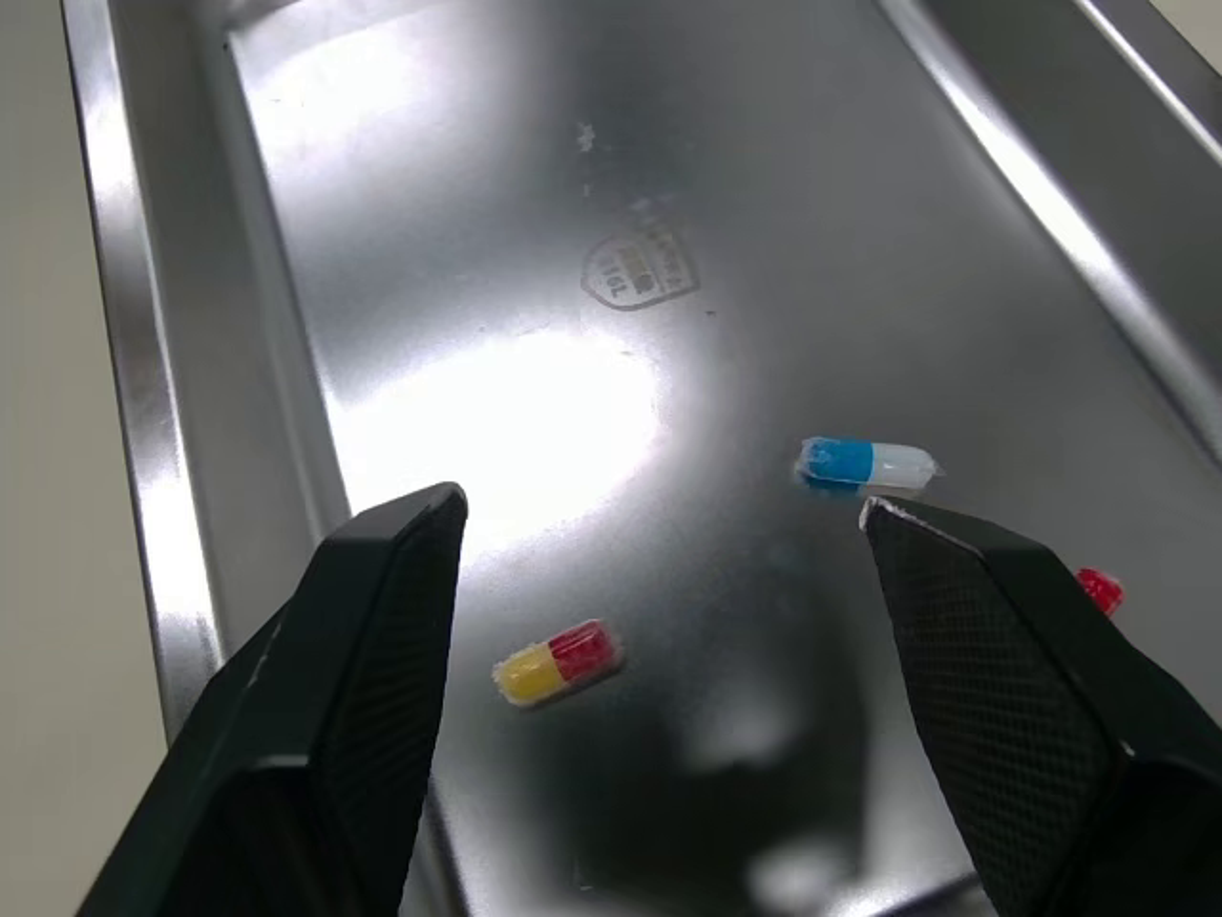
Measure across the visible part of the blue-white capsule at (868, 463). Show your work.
Physical size ≈ 2.6 cm
Opposite edges: (799, 458), (938, 469)
Size in the image = √((938 - 799)² + (469 - 458)²) = 139 px
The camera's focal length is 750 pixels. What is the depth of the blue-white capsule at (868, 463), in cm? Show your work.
Distance = focal length × physical size / size in the image = 750 × 2.6 / 139 = 14.0 cm
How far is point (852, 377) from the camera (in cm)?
15.1
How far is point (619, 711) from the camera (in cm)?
13.0
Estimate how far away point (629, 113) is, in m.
0.179
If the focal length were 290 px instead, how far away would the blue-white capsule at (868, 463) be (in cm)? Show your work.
Distance = focal length × physical size / size in the image = 290 × 2.6 / 139 = 5.4 cm
